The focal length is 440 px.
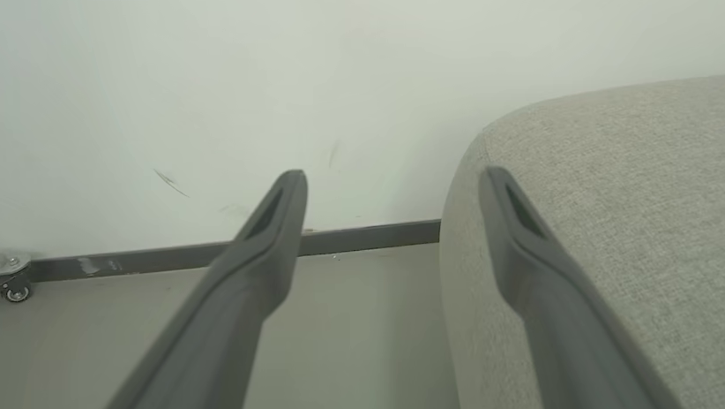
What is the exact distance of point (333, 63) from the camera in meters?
0.603

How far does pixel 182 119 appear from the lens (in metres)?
0.656

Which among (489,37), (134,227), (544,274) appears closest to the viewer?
(544,274)

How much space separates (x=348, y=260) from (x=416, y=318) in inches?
6.98

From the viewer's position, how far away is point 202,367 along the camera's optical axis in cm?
6.9

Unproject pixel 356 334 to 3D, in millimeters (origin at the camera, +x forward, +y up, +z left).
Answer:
(648, -192, 8)

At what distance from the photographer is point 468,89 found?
61.9cm

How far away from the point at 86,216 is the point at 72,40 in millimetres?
308

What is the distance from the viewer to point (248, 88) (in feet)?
2.059

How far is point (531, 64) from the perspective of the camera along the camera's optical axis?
593 millimetres

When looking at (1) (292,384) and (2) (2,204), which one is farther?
(2) (2,204)

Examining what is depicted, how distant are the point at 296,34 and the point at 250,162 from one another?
0.708 feet

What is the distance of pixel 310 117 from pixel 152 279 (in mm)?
435

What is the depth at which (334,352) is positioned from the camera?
0.629m

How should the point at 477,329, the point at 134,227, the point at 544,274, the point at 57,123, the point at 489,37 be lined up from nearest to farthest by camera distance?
the point at 544,274 → the point at 477,329 → the point at 489,37 → the point at 57,123 → the point at 134,227

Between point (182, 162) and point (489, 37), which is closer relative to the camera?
point (489, 37)

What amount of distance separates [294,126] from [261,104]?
0.185ft

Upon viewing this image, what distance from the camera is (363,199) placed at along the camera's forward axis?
28.95 inches

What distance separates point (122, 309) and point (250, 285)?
0.785 meters

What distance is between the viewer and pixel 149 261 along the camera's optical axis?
0.810 m

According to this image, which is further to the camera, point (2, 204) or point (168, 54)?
point (2, 204)

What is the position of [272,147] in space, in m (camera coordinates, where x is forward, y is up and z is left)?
(0.682, 0.088, 0.140)

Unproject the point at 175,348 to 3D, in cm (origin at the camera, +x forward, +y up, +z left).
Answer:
(6.9, -2.3, 3.0)
